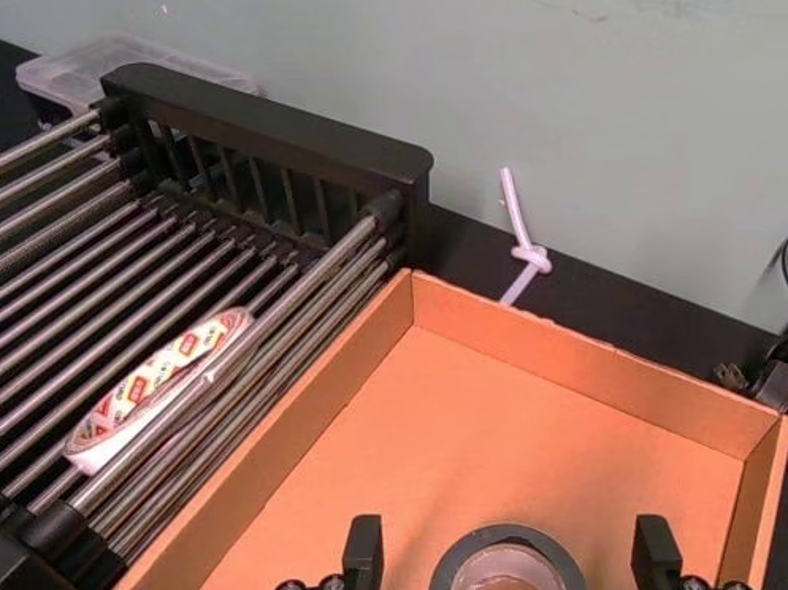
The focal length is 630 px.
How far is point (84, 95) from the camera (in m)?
0.429
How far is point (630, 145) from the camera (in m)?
0.346
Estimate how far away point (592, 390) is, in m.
0.321
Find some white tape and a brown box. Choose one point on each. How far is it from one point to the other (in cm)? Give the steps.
White tape: pixel (137, 400), depth ~ 29.2 cm
Brown box: pixel (457, 413), depth ~ 31.6 cm
Offset in the image plane ~ 15.0 cm
Depth offset = 31.6 - 29.2 = 2.4 cm
Total distance = sqrt(offset in the image plane**2 + depth offset**2) = sqrt(15.0**2 + 2.4**2) = 15.2 cm
